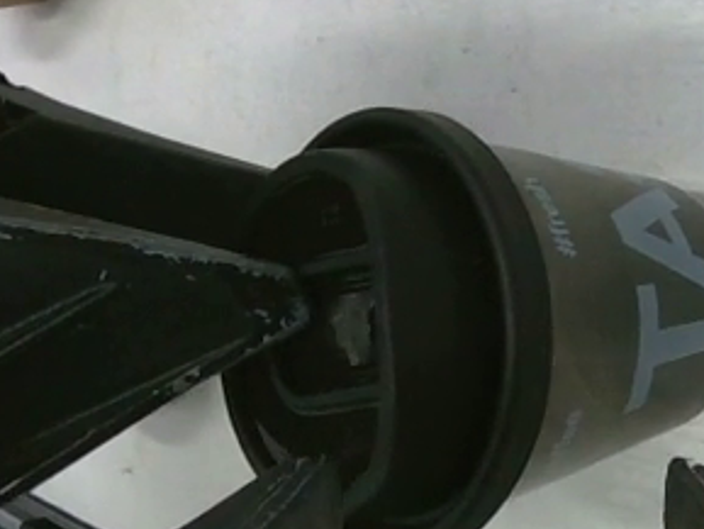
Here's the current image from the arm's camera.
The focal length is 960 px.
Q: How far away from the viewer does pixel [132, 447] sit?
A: The depth is 17.8 in.
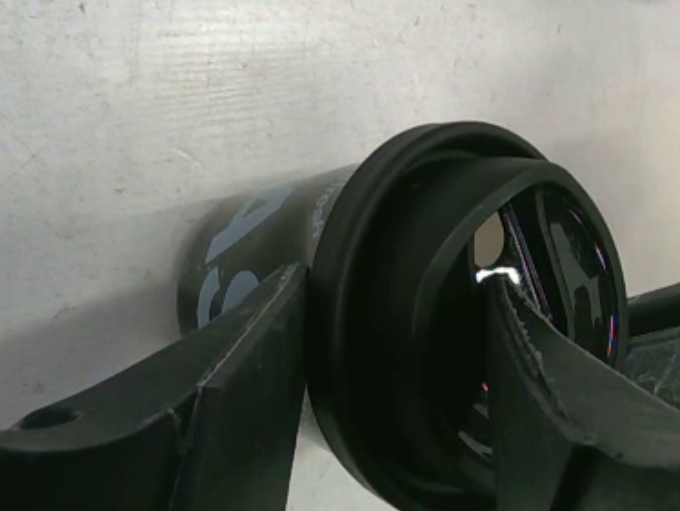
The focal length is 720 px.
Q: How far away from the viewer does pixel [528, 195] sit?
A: The depth is 6.1 in.
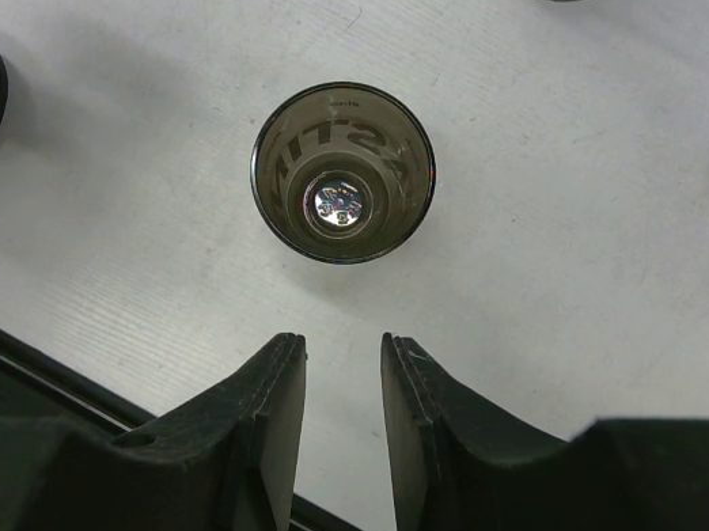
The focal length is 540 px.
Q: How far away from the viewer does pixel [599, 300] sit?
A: The depth is 13.9 in.
